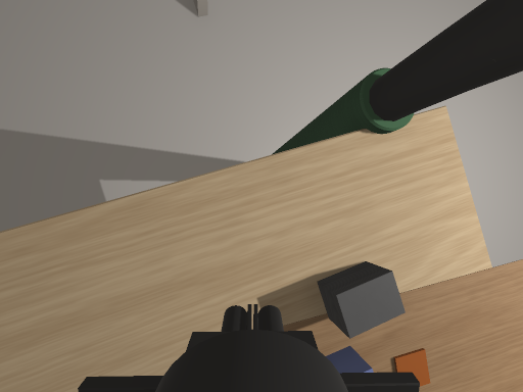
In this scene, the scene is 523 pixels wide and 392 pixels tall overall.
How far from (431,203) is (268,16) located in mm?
1287

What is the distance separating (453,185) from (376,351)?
27.5 centimetres

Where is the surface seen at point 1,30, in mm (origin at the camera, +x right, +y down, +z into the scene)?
(-1066, -681, 1088)

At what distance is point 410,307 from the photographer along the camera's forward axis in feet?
1.28

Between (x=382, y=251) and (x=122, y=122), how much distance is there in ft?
3.86

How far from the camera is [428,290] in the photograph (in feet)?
1.31

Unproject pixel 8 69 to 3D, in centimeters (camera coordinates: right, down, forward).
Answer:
(-103.7, -51.7, 108.8)

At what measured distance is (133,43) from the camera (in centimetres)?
118.2

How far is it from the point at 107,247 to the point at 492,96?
6.776 feet

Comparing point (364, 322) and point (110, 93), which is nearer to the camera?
point (364, 322)

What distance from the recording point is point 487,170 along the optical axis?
4.993 feet

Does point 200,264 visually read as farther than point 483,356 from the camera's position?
No

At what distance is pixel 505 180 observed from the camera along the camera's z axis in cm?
154.3

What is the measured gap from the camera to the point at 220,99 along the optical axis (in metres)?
1.25

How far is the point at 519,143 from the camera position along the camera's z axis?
1.57 metres

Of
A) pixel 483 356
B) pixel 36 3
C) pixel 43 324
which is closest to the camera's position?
pixel 43 324

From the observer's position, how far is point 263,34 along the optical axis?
129.6cm

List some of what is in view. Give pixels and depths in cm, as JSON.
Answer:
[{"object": "block", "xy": [361, 298], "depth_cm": 31.5}, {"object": "tile", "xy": [415, 365], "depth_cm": 38.5}]
